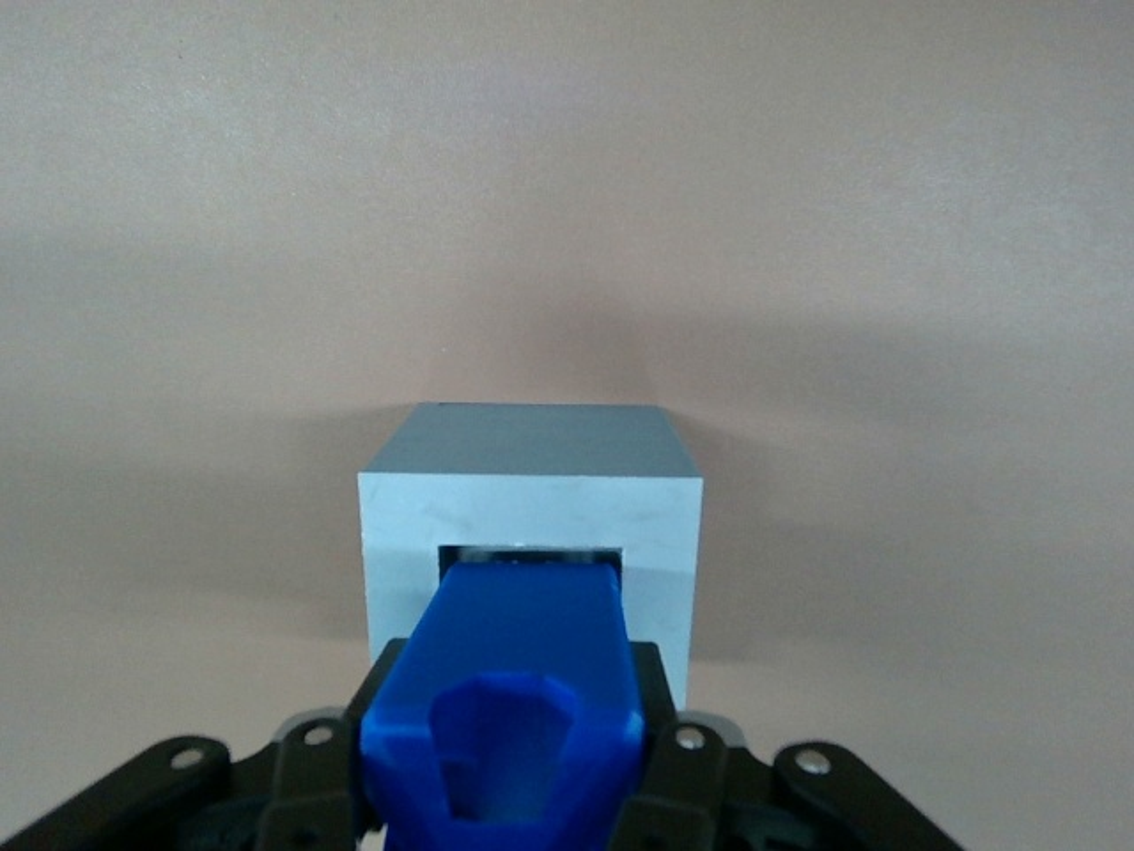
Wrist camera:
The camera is 251 millimeters above the tabletop.
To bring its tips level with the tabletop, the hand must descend 114 millimeters.
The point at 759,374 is 0 millimeters above the tabletop.
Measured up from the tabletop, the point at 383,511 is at 80 millimeters.
